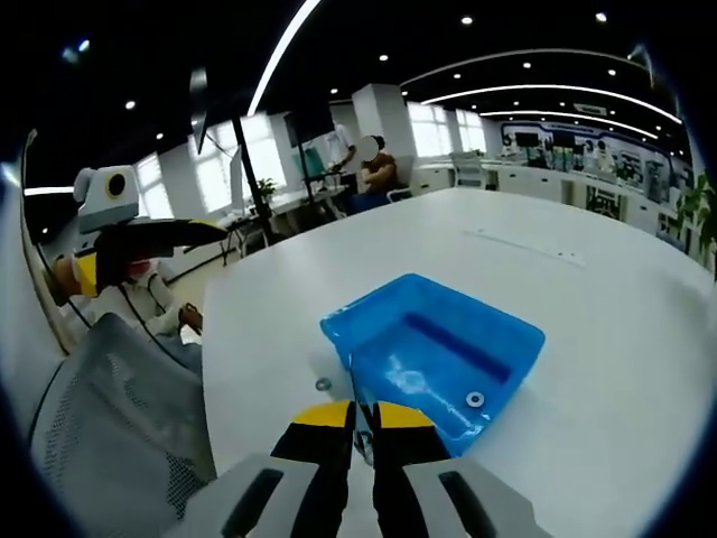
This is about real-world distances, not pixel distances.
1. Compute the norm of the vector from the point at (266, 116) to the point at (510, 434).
Around 193.9 inches
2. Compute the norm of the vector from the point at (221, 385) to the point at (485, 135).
Around 301.0 inches
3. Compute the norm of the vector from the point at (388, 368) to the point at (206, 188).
Around 174.5 inches
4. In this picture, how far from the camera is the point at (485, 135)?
Around 201.5 inches
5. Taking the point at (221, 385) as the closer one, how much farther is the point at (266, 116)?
Around 120.2 inches
